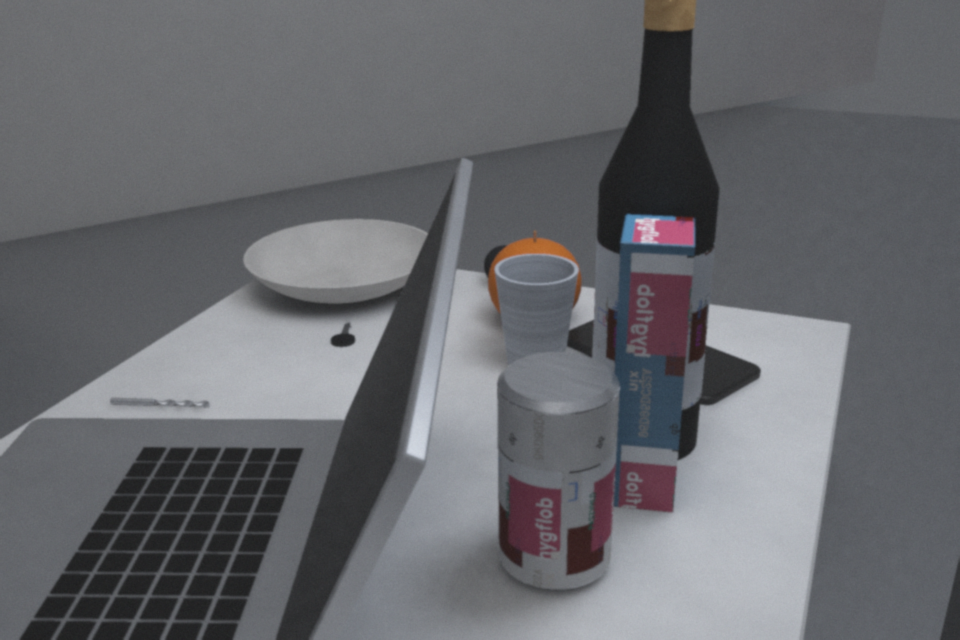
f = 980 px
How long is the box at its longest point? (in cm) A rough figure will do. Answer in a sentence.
The physical length of the box comes to roughly 19 centimetres.
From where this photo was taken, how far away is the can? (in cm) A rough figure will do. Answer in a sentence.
The distance from the camera to the can is 51 centimetres.
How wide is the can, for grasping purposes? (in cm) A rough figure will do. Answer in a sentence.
To fit around the can, the fingers should spread 6 centimetres.
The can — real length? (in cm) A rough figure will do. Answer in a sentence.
The actual length of the can is close to 13 centimetres.
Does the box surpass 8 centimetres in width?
nope
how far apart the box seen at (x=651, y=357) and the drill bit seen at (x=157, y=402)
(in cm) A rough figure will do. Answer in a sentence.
As the crow flies, the box seen at (x=651, y=357) to the drill bit seen at (x=157, y=402) is 39 centimetres.
